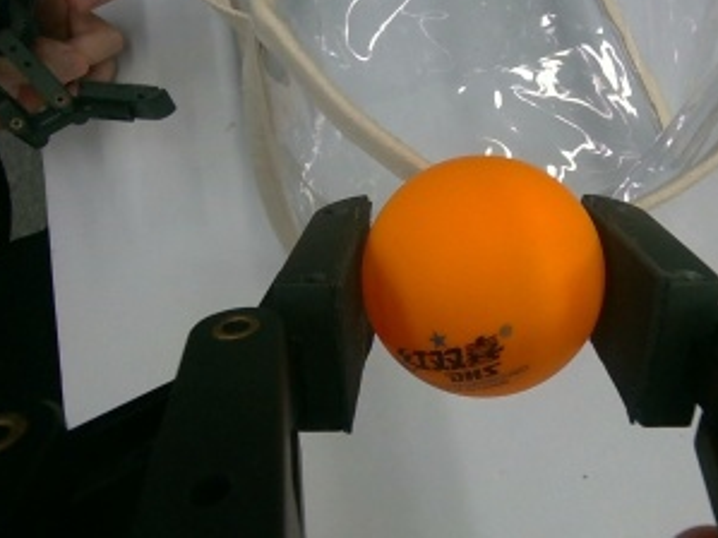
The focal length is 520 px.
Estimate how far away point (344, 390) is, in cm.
8.2
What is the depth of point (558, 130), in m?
0.324
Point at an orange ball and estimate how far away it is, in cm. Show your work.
Position in the image: (483, 267)
Edges: (483, 157), (483, 395)
Span in the image = 395 − 157 = 238 px
Real span ≈ 4.2 cm
Depth = focal length × real span ÷ span in the image = 520 × 4.2 ÷ 238 = 9.2 cm
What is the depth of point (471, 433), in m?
0.295
